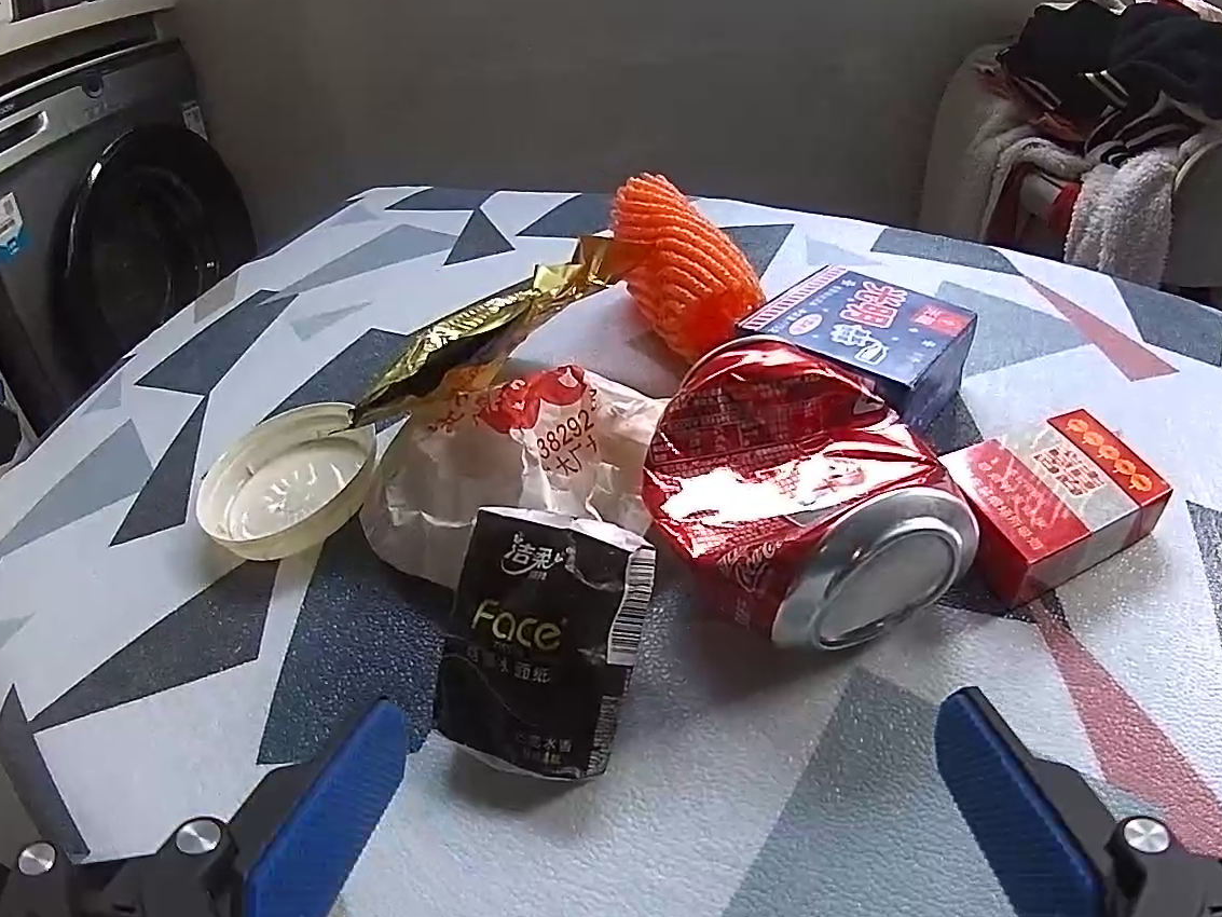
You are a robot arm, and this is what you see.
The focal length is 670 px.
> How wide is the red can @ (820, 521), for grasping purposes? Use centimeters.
That'd be about 10.1 centimeters.
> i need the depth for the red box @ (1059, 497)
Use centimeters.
20.7 centimeters from the camera.
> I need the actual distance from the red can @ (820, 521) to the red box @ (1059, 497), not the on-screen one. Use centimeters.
It's about 10.6 centimeters.
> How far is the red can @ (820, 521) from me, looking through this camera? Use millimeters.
Maybe 168 millimeters.
